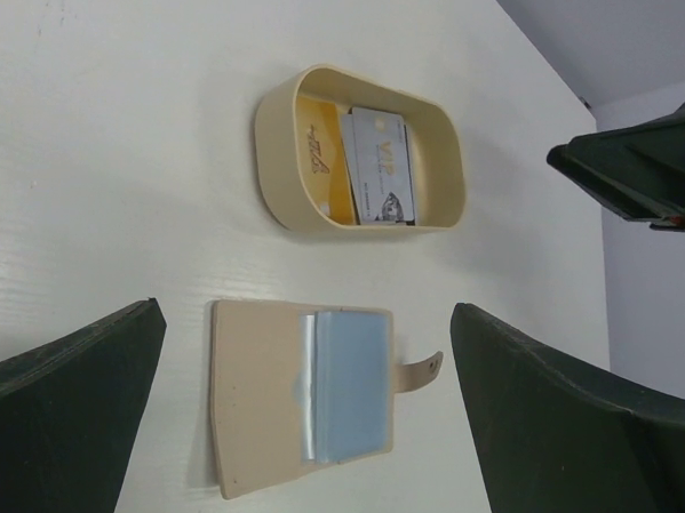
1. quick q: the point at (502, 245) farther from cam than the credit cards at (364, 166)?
yes
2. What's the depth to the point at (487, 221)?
53 centimeters
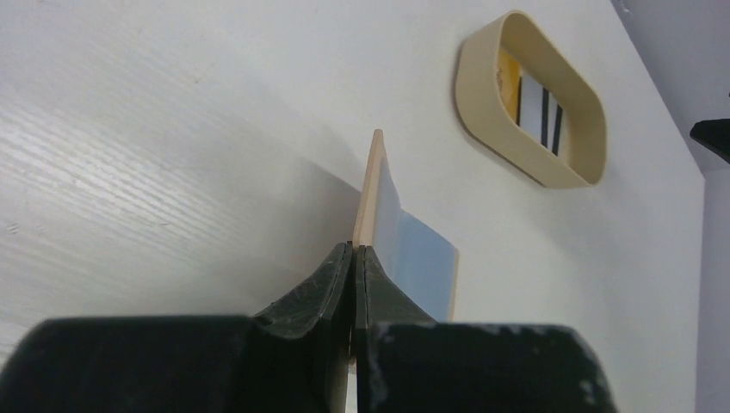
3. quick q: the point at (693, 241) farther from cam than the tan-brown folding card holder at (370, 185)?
yes
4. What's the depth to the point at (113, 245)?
16 centimeters
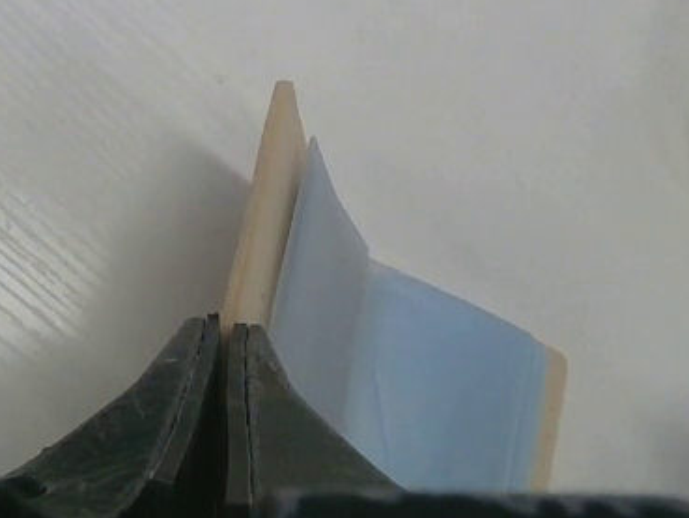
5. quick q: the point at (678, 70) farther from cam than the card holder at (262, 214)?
yes
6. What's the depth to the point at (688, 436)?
30 centimeters
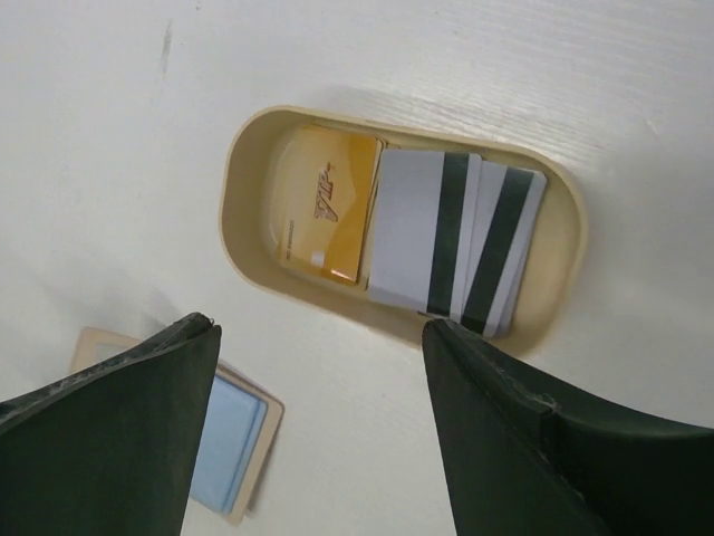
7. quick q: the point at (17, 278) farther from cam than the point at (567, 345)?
yes
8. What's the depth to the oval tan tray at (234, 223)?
28 centimeters
